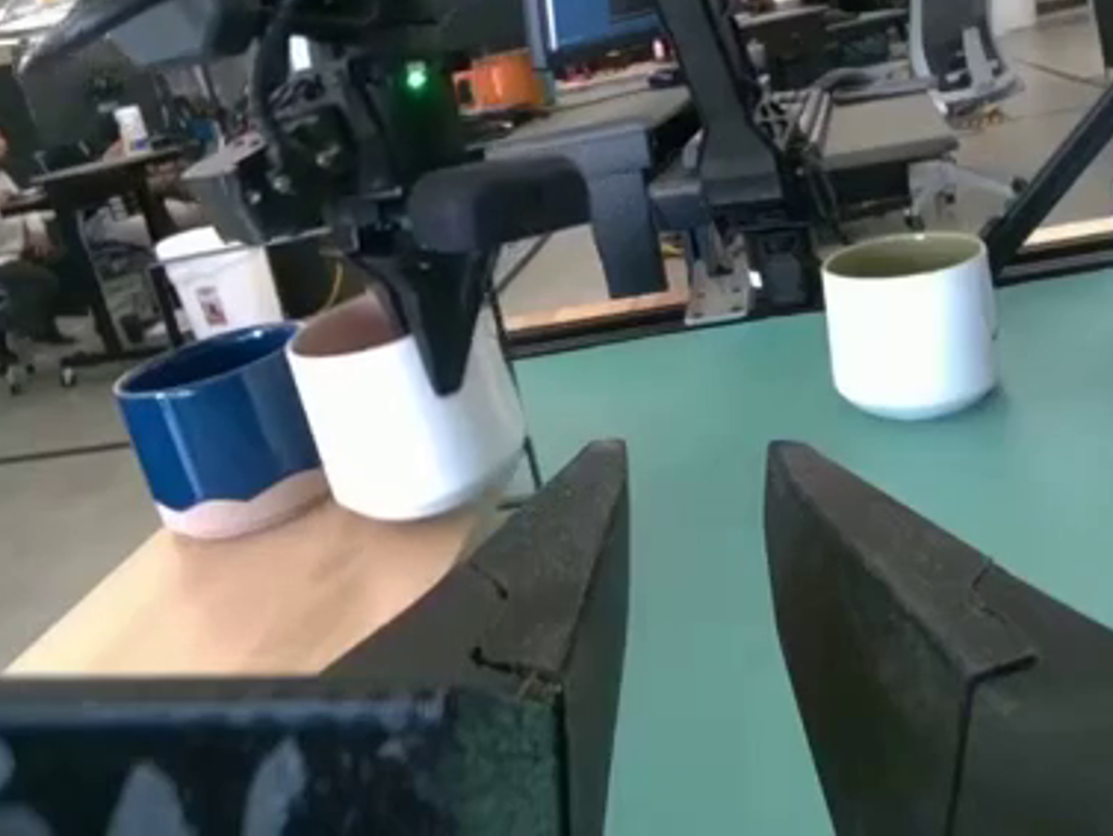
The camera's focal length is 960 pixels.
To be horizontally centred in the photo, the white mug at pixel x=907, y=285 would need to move left.
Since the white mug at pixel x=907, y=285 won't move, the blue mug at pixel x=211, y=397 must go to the right in the image to meet it.
